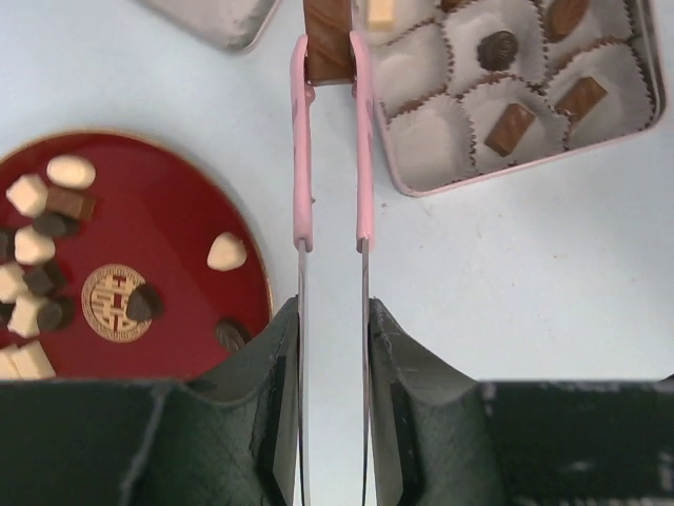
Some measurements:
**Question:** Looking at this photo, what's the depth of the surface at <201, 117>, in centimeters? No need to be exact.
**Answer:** 34 centimeters

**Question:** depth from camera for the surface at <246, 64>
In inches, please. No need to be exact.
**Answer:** 13 inches

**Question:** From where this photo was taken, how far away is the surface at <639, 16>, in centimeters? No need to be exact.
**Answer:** 27 centimeters

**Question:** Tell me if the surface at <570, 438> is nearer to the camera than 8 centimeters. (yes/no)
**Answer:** yes

